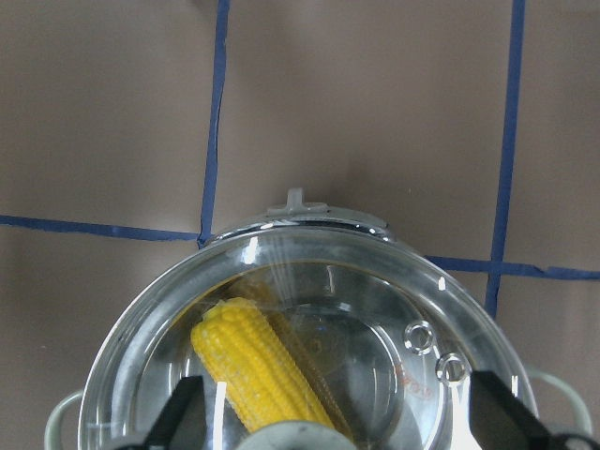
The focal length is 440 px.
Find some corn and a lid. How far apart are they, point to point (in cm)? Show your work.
Corn: pixel (240, 351), depth: about 27.8 cm
Lid: pixel (315, 321), depth: about 32.1 cm
Offset in the image plane: about 5.0 cm
Depth offset = 32.1 - 27.8 = 4.3 cm
Straight-line distance = sqrt(offset in the image plane^2 + depth offset^2) = sqrt(5.0^2 + 4.3^2) = 6.6 cm
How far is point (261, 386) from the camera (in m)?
0.28
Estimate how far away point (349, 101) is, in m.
0.36
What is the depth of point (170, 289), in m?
0.25
